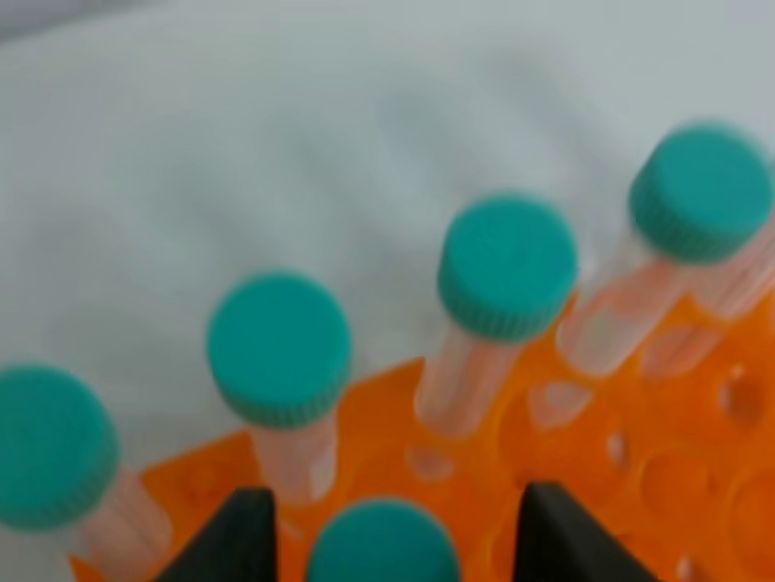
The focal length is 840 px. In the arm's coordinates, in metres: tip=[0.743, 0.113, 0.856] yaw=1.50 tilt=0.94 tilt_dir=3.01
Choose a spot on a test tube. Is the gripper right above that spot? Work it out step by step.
Test tube: at (700, 195)
Spot straight below the gripper: (399, 545)
Error right in the picture: about 0.054 m
Error up in the picture: about 0.062 m
Picture right, in the arm's axes = (cos(yaw), sin(yaw)) = (cos(1.50), sin(1.50)) = (0.071, 0.997)
Picture up, in the arm's axes = (-sin(yaw), cos(yaw)) = (-0.997, 0.071)
Move = error right * picture right + error up * picture up = 0.054 * (0.071, 0.997) + 0.062 * (-0.997, 0.071) = (-0.058, 0.058) m
Goal = tip + move = (0.743, 0.113) + (-0.058, 0.058) = (0.685, 0.171) m
Length of the move = sqrt((-0.058)^2 + 0.058^2) = 0.082 m
Lined up (within 0.02 m)? 0.082 >= 0.02, so no
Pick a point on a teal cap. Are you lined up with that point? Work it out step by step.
Teal cap: at (32, 444)
Spot straight below the gripper: (399, 545)
Error right in the picture: about -0.054 m
Error up in the picture: about 0.012 m
Picture right, in the arm's axes = (cos(yaw), sin(yaw)) = (cos(1.50), sin(1.50)) = (0.071, 0.997)
Picture up, in the arm's axes = (-sin(yaw), cos(yaw)) = (-0.997, 0.071)
Move = error right * picture right + error up * picture up = -0.054 * (0.071, 0.997) + 0.012 * (-0.997, 0.071) = (-0.016, -0.053) m
Goal = tip + move = (0.743, 0.113) + (-0.016, -0.053) = (0.727, 0.060) m
Length of the move = sqrt((-0.016)^2 + (-0.053)^2) = 0.055 m
Lined up (within 0.02 m)? 0.055 >= 0.02, so no
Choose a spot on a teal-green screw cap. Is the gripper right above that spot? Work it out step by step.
Teal-green screw cap: at (280, 347)
Spot straight below the gripper: (399, 545)
Error right in the picture: about -0.019 m
Error up in the picture: about 0.033 m
Picture right, in the arm's axes = (cos(yaw), sin(yaw)) = (cos(1.50), sin(1.50)) = (0.071, 0.997)
Picture up, in the arm's axes = (-sin(yaw), cos(yaw)) = (-0.997, 0.071)
Move = error right * picture right + error up * picture up = -0.019 * (0.071, 0.997) + 0.033 * (-0.997, 0.071) = (-0.034, -0.017) m
Goal = tip + move = (0.743, 0.113) + (-0.034, -0.017) = (0.709, 0.096) m
Length of the move = sqrt((-0.034)^2 + (-0.017)^2) = 0.038 m
Lined up (within 0.02 m)? 0.038 >= 0.02, so no
